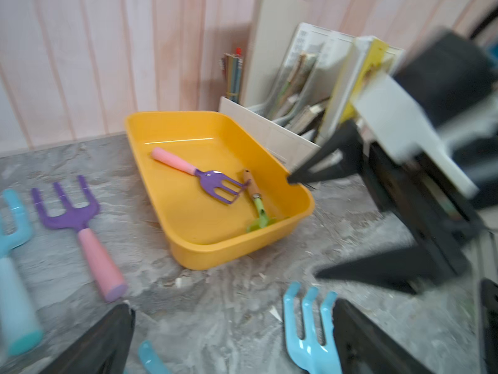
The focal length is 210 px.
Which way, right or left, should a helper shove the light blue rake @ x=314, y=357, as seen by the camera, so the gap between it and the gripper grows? right
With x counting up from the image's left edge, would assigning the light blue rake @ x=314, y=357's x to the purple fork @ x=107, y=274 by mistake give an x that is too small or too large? too large
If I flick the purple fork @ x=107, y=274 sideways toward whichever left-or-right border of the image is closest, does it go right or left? left
